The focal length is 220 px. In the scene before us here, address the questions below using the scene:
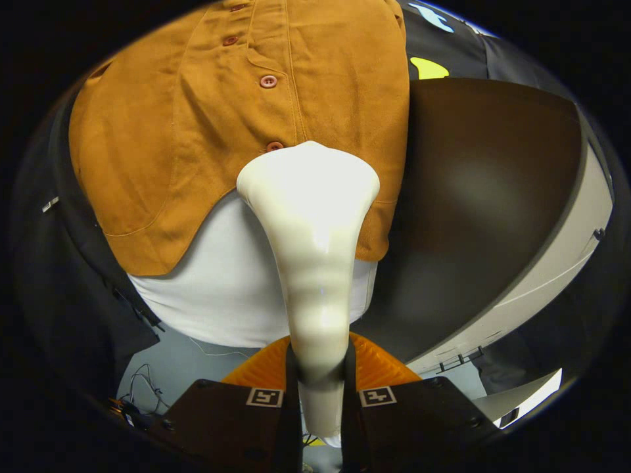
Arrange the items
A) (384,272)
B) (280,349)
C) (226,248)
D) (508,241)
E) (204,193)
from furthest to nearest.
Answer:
(384,272) > (226,248) > (204,193) > (280,349) > (508,241)

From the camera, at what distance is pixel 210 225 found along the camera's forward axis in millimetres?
187

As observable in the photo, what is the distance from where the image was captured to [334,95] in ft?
0.45

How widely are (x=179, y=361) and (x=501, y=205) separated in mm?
1541

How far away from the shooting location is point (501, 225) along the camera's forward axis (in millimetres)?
86

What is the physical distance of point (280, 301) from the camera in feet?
0.79

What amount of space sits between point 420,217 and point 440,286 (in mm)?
73

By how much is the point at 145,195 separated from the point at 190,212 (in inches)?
2.12

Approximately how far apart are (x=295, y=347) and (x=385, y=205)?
154 millimetres

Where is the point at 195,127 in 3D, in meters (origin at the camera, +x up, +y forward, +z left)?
(0.104, 0.135, 0.099)

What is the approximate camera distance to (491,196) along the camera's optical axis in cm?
9.1

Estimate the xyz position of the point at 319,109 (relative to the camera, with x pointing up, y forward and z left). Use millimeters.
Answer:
(118, 145, -2)

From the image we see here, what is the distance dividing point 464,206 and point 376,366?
125mm

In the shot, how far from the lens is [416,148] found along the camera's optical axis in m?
0.16

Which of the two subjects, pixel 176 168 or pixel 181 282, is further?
pixel 181 282

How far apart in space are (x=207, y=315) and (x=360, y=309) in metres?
0.21

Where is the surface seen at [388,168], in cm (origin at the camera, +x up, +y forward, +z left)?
(6.9, 17.3, -6.3)

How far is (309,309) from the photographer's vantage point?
10.7 centimetres

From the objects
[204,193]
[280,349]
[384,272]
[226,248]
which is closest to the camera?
[280,349]

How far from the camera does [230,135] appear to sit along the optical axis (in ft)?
0.48

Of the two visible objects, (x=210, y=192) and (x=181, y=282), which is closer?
(x=210, y=192)

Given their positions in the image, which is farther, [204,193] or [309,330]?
[204,193]

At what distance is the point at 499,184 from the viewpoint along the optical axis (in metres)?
0.08
